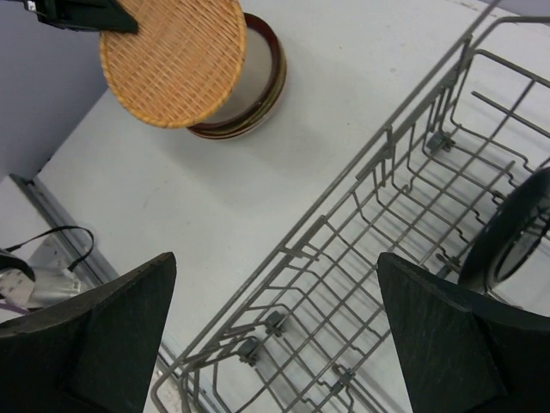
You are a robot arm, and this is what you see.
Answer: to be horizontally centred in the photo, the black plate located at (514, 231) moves left.
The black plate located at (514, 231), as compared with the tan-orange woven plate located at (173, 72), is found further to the right in the image.
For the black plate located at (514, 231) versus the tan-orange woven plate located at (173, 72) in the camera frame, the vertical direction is down.
